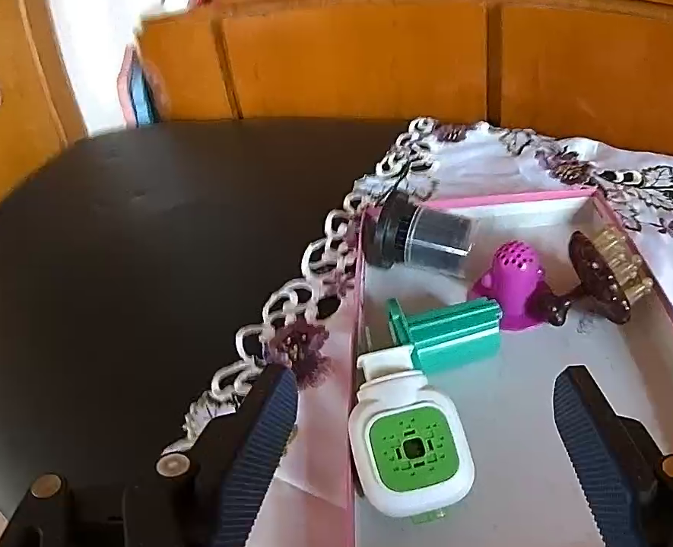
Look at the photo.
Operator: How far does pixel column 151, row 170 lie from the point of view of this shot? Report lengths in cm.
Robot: 58.9
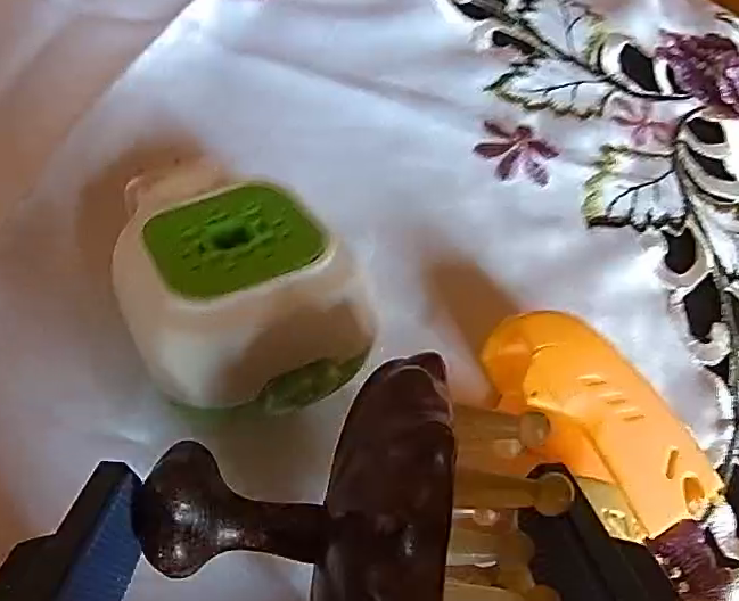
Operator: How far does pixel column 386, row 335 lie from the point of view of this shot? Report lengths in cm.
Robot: 18.8
